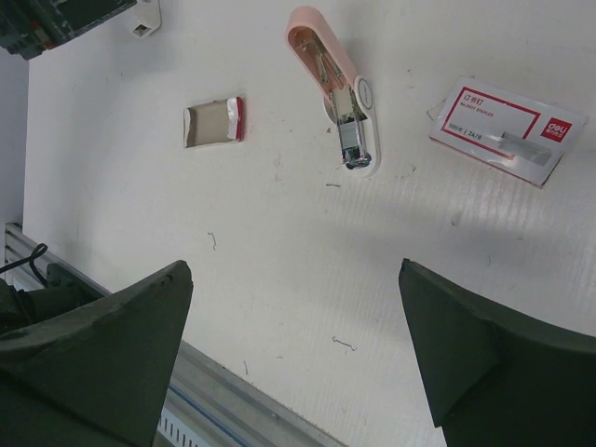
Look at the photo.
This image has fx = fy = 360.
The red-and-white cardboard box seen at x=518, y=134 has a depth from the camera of 192mm.
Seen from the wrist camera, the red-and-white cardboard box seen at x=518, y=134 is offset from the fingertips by 119mm to the right.
